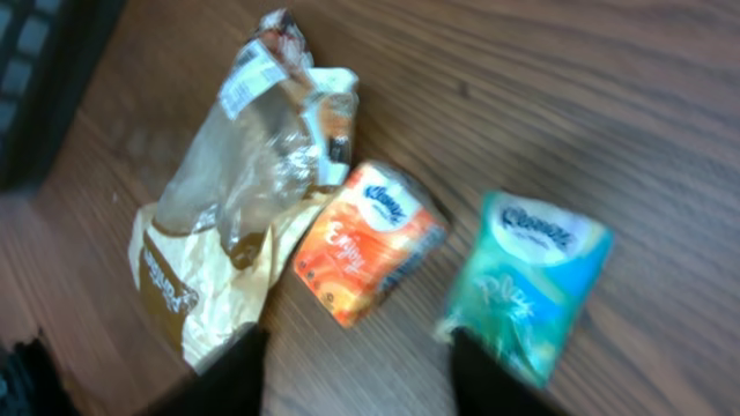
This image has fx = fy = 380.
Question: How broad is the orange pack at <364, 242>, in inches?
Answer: 2.1 in

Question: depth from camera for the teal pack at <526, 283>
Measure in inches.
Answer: 6.0 in

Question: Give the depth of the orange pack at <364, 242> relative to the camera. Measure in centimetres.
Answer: 18.6 cm

